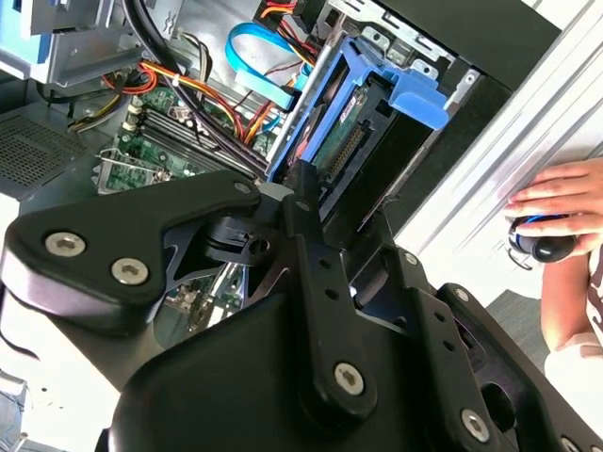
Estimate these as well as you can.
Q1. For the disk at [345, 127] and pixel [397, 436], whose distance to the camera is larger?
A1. disk at [345, 127]

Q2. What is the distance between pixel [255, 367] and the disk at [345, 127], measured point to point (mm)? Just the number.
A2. 95

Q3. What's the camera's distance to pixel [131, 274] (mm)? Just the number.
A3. 68

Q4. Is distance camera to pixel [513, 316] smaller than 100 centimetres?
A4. no

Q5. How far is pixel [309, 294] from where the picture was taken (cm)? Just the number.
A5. 7.9

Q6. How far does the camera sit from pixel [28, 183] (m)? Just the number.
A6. 0.308

